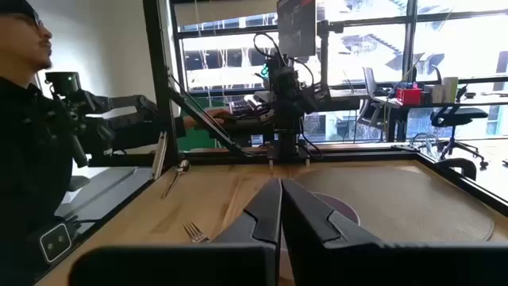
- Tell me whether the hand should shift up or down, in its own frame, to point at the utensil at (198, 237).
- You'd move down.
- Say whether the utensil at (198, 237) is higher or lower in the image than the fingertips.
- The utensil at (198, 237) is lower in the image.
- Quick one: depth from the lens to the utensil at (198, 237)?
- It's about 42.1 cm away.
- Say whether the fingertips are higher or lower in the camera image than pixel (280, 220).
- The fingertips are higher in the camera image.
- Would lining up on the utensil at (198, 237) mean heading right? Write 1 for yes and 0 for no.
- 0
